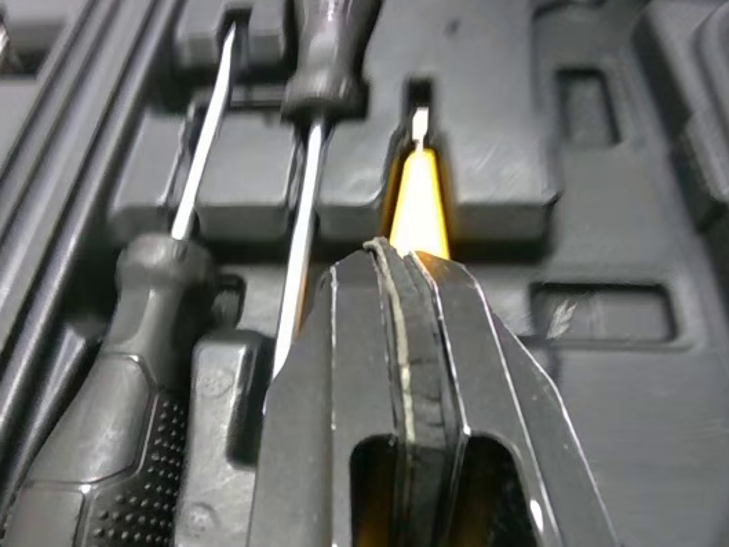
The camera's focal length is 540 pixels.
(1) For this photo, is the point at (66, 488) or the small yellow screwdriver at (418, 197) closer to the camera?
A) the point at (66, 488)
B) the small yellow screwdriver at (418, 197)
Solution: A
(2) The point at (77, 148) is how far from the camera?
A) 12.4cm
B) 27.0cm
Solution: A
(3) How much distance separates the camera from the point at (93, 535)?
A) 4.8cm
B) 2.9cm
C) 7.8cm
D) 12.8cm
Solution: C
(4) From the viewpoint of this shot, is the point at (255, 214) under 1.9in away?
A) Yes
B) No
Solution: B
